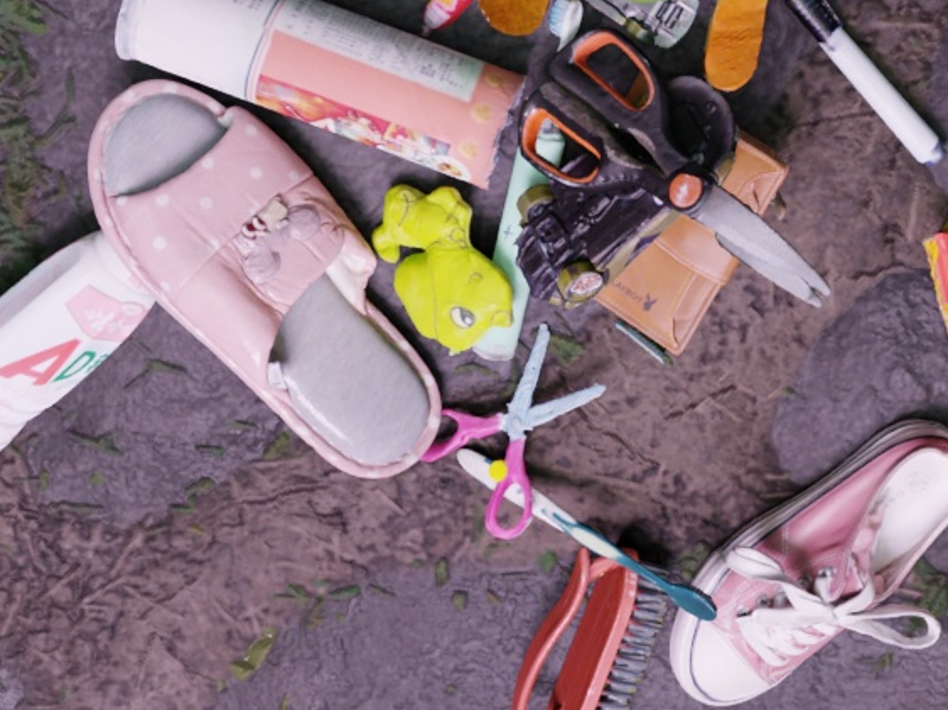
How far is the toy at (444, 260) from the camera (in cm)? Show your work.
Edges: (398, 183), (492, 359)
True span across the view ~ 11.7 cm
Span in the image = sqrt((492 - 398)**2 + (359 - 183)**2) = 200 px
Focal length ~ 1550 px
Depth = focal length * true span / span in the image = 1550 * 11.7 / 200 = 90.7 cm
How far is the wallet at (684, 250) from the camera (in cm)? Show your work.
Edges: (722, 93), (636, 332)
True span across the view ~ 14.7 cm
Span in the image = sqrt((722 - 636)**2 + (332 - 93)**2) = 254 px
Depth = focal length * true span / span in the image = 1550 * 14.7 / 254 = 89.7 cm
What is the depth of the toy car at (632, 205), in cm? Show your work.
Edges: (527, 284), (721, 96)
True span across the view ~ 15.0 cm
Span in the image = sqrt((721 - 527)**2 + (284 - 96)**2) = 270 px
Depth = focal length * true span / span in the image = 1550 * 15.0 / 270 = 86.1 cm
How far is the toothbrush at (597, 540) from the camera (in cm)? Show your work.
Edges: (458, 451), (713, 619)
True span across the view ~ 18.7 cm
Span in the image = sqrt((713 - 458)**2 + (619 - 451)**2) = 305 px
Depth = focal length * true span / span in the image = 1550 * 18.7 / 305 = 95.0 cm
